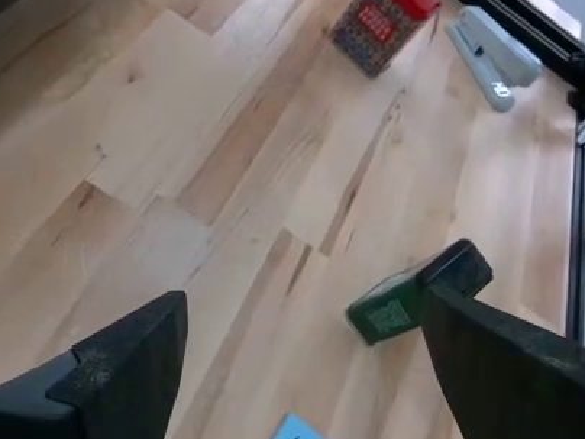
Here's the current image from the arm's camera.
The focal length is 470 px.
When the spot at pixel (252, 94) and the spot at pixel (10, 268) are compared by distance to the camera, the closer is the spot at pixel (10, 268).
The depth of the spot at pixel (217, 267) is 31.3 cm.
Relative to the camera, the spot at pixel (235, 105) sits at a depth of 38.2 cm.
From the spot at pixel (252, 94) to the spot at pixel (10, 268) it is 23.1 cm.
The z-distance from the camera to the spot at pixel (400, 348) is 35.1 cm.
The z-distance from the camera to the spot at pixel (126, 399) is 6.9 cm.
